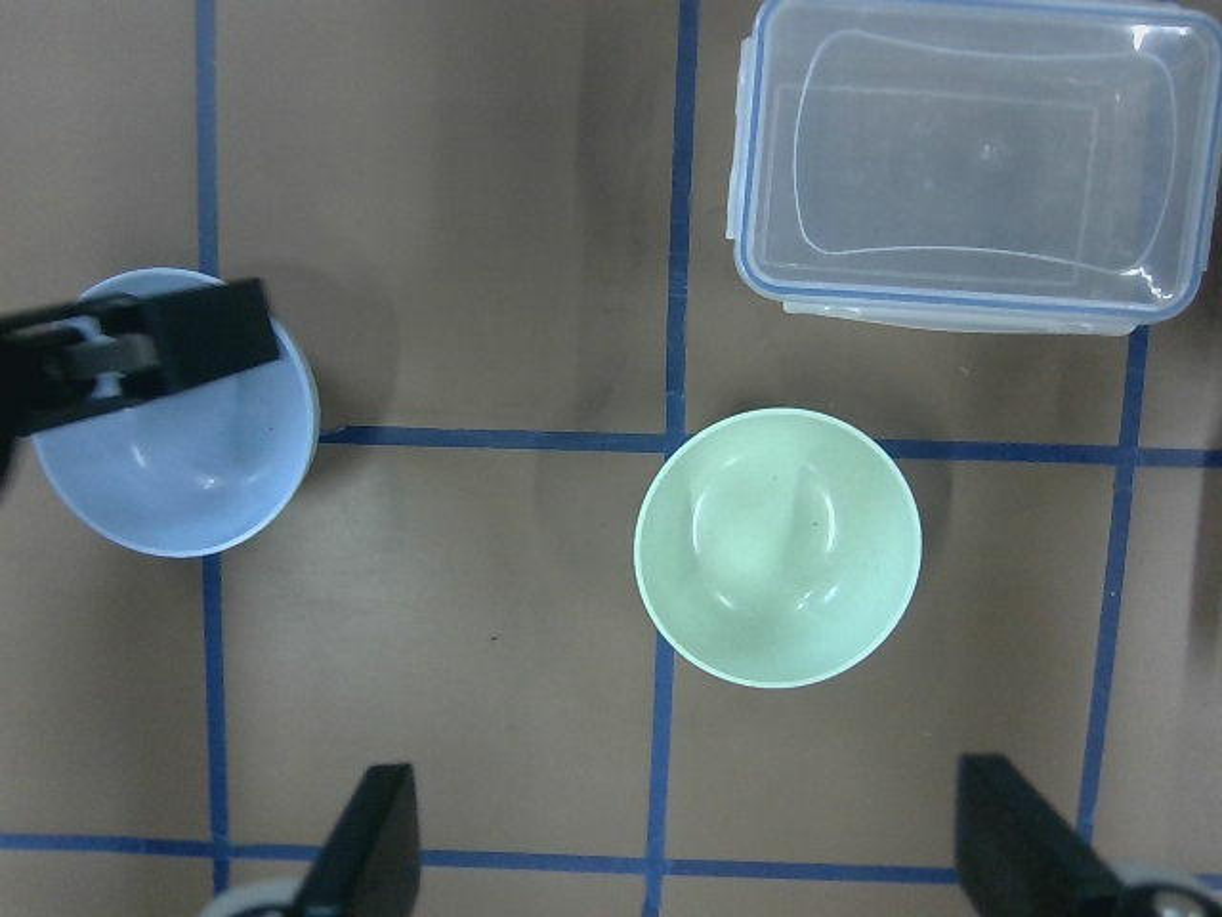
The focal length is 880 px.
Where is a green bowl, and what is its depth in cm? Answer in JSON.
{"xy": [778, 526], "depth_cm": 46.1}
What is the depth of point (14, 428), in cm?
23.7
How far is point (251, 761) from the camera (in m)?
0.49
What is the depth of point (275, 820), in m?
0.49
